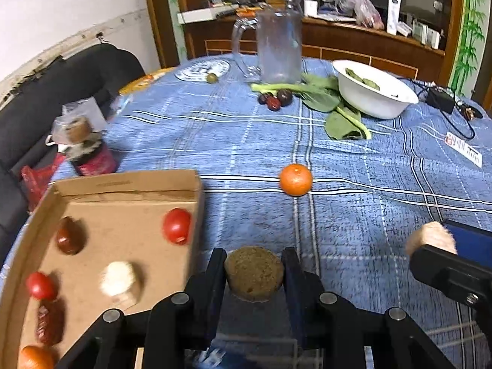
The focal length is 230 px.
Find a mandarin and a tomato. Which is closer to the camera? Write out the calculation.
Mandarin: at (296, 180), depth ~ 21.5 cm
Tomato: at (177, 225), depth ~ 17.9 cm
Compare the depths: 17.9 < 21.5
Answer: tomato
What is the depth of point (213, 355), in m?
0.133
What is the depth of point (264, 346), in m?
0.138
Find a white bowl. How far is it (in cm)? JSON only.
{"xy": [374, 92], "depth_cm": 26.4}
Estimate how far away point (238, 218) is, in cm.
21.3
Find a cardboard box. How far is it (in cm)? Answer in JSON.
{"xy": [125, 183], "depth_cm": 21.2}
